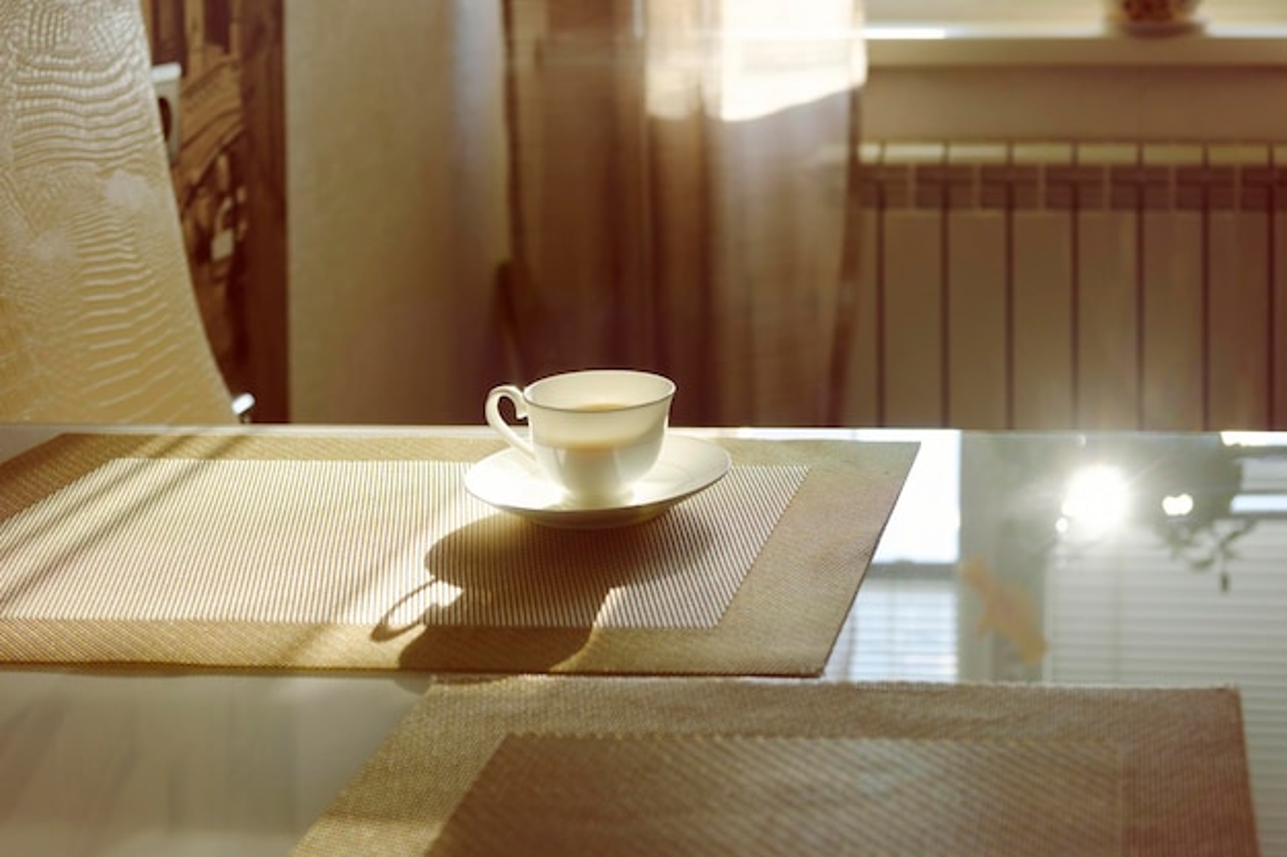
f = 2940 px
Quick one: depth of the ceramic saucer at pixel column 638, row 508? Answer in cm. 157.2cm
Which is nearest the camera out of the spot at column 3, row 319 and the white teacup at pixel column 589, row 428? The white teacup at pixel column 589, row 428
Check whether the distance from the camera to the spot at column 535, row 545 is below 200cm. Yes
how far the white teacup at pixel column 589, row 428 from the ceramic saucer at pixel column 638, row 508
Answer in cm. 5.0cm
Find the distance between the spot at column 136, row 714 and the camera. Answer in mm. 1372mm
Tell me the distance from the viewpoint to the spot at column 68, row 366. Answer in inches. 78.7in
